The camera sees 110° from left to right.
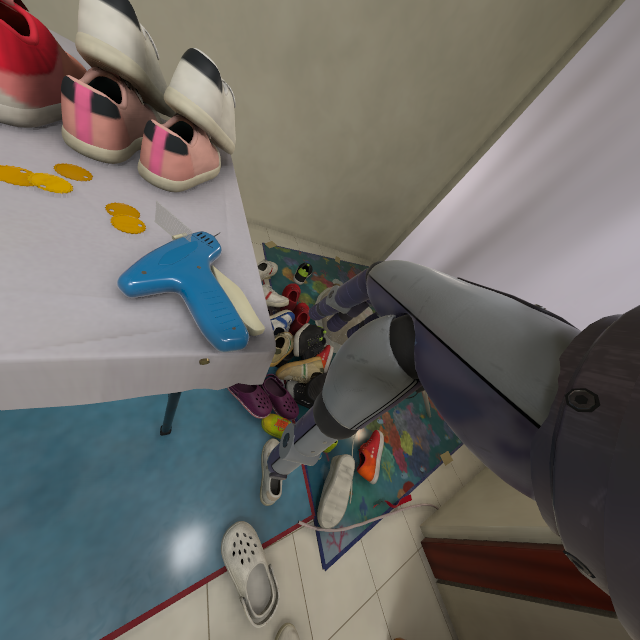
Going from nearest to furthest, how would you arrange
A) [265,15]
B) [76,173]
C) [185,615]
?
[76,173] → [185,615] → [265,15]

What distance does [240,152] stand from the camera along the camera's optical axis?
1217mm

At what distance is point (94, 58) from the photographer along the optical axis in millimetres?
250

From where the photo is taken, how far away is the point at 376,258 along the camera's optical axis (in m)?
2.30

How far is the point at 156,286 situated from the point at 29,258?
8.8cm

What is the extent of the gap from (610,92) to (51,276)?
886 millimetres

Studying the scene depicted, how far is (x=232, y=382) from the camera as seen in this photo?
0.874 feet

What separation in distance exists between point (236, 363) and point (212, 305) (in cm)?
6.5

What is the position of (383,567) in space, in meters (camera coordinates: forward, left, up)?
(0.752, -0.213, -0.830)

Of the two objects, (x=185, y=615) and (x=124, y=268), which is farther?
(x=185, y=615)

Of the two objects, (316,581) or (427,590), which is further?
(427,590)

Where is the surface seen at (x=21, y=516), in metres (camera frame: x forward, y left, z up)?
(0.464, 0.618, -0.407)

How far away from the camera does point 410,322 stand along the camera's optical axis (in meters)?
0.08

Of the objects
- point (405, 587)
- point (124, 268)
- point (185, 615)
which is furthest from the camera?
point (405, 587)

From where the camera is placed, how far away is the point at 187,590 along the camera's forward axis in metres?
0.52

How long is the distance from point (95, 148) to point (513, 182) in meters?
0.78

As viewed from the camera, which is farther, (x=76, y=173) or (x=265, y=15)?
(x=265, y=15)

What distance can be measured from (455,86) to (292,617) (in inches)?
92.95

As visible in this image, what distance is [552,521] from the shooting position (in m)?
0.04

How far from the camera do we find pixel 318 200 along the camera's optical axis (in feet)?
5.20

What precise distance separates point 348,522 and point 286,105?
1820 mm

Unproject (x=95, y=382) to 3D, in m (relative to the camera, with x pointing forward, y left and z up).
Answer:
(0.182, 0.182, -0.051)

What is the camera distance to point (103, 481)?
548 millimetres
